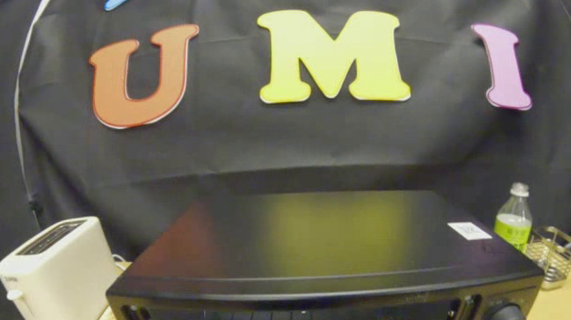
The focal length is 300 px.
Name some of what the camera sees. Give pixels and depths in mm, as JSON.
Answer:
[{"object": "oven", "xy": [320, 279], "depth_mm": 169}]

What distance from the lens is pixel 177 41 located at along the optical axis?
686 mm

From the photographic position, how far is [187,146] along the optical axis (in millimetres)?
679

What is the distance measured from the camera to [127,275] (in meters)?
0.182

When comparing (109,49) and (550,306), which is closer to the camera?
(550,306)

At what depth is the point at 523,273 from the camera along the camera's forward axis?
14.7cm

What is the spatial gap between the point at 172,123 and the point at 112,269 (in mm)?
397

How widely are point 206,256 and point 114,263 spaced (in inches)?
15.67

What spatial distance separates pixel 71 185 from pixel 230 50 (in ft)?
1.898

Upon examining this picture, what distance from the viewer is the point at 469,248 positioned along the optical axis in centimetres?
19.1

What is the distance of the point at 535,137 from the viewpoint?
0.649 m

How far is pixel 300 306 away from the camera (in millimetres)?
151

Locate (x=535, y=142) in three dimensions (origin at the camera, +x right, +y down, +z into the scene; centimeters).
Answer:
(71.1, -12.4, 65.0)

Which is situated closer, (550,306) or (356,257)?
(356,257)

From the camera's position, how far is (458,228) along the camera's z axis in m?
0.231

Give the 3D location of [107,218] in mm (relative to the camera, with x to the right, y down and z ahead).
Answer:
(-475, 143, 677)

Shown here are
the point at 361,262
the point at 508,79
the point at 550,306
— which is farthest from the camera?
the point at 508,79

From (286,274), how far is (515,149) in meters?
0.803
